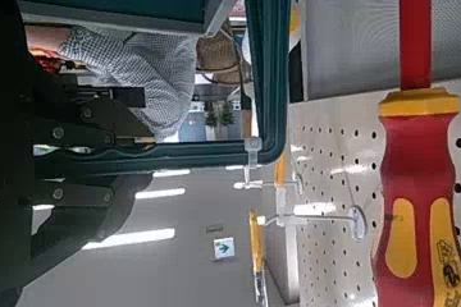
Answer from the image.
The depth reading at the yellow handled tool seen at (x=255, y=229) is 0.434 meters.
